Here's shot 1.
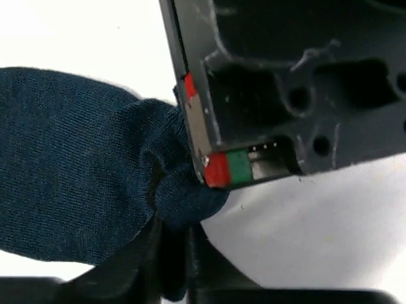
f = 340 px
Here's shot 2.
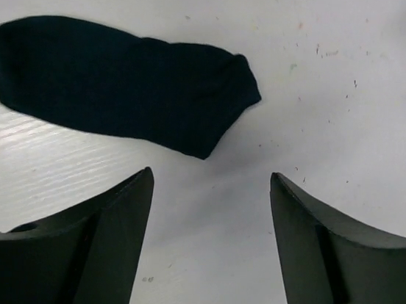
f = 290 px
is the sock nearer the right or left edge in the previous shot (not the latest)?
Left
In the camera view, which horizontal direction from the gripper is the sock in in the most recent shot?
Left
